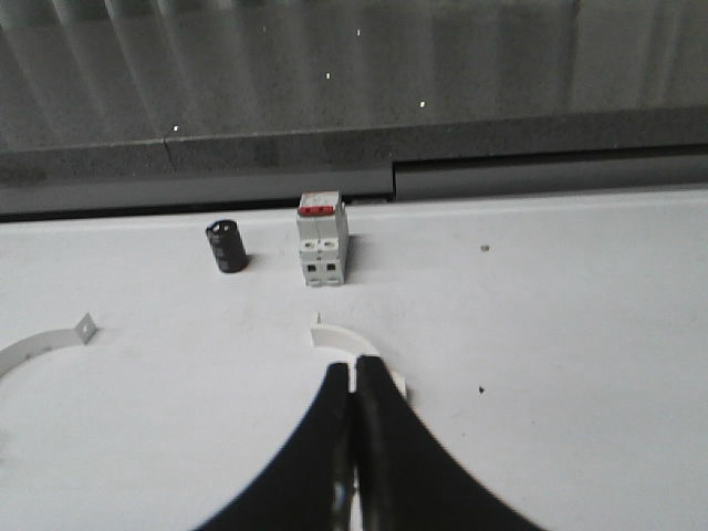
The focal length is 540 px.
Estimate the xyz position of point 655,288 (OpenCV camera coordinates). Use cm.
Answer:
(24.8, 2.9, 44.8)

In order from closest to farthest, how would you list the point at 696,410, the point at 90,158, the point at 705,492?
the point at 705,492
the point at 696,410
the point at 90,158

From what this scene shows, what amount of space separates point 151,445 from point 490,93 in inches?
17.63

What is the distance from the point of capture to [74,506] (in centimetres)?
35.3

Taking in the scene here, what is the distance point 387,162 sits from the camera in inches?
22.06

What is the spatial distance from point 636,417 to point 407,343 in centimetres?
16.2

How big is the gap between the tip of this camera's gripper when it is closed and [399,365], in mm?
303

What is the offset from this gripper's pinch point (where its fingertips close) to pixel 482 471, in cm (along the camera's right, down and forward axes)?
(7.9, 10.3, 22.2)

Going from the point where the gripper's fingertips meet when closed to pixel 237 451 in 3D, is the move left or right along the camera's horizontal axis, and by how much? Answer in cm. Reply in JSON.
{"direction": "left", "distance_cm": 7.9}

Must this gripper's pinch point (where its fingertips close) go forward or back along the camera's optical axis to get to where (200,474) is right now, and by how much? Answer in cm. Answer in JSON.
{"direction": "forward", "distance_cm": 24.4}

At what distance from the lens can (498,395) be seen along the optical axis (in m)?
0.382

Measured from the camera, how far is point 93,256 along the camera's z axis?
58.1 cm

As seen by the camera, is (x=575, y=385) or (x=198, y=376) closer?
(x=575, y=385)

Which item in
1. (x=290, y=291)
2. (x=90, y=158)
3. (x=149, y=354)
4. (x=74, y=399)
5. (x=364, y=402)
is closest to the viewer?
(x=364, y=402)

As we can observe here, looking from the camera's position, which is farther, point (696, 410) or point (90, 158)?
point (90, 158)

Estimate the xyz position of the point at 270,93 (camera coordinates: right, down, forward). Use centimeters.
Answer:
(-9.2, -18.4, 63.1)

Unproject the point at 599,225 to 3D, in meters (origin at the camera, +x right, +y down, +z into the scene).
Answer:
(0.236, -0.026, 0.521)

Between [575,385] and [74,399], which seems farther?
[74,399]

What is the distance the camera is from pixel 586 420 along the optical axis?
359mm

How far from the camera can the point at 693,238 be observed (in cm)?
49.1

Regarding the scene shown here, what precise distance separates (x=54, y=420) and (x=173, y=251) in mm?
205

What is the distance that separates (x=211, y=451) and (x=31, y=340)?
8.06 inches

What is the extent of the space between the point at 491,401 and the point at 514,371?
32 millimetres

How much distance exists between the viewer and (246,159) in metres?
0.558

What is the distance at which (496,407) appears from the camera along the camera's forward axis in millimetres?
374

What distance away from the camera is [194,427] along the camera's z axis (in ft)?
1.278
